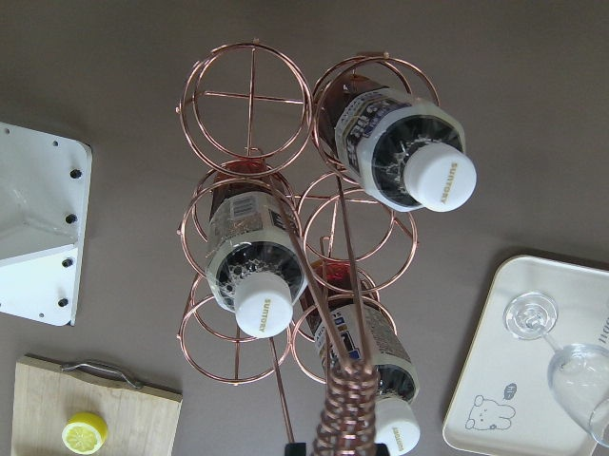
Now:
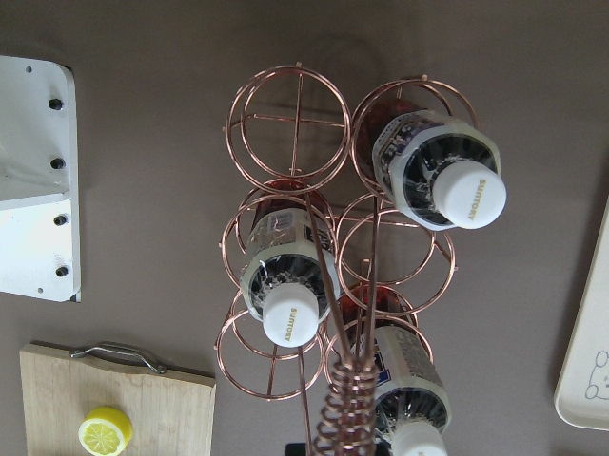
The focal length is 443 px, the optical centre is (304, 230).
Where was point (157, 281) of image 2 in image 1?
[143, 316]
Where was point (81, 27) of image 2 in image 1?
[103, 116]
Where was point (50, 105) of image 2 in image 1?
[71, 175]
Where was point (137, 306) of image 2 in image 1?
[123, 334]
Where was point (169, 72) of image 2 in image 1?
[172, 160]
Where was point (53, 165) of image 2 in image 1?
[67, 220]
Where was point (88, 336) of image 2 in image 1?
[77, 353]
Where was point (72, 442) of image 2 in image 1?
[53, 439]
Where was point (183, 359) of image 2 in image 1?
[157, 378]
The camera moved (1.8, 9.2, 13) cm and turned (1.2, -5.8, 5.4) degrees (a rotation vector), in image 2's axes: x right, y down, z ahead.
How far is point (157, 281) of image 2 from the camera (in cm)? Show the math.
In image 1: (143, 316)
Lens distortion: small
Corrected for the turn = (143, 316) rotated by (-1.2, 5.8, -5.4) degrees = (200, 335)
Parallax in y = 335 - 281 = 54 px
Pixels from centre = 335 - 230 = 105 px
Depth = (focal length * move down - pixels from centre * move ahead) / parallax = (443 * 9.2 - 105 * 13) / 54 = (4075.6 - 1365) / 54 = 2710.6 / 54 = 50.2 cm
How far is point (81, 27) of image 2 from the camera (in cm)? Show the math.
In image 1: (103, 116)
Lens distortion: small
Corrected for the turn = (103, 116) rotated by (-1.2, 5.8, -5.4) degrees = (147, 147)
Parallax in y = 147 - 27 = 120 px
Pixels from centre = 147 - 230 = -83 px
Depth = (focal length * move down - pixels from centre * move ahead) / parallax = (443 * 9.2 - (-83) * 13) / 120 = (4075.6 - (-1079)) / 120 = 5154.6 / 120 = 43.0 cm
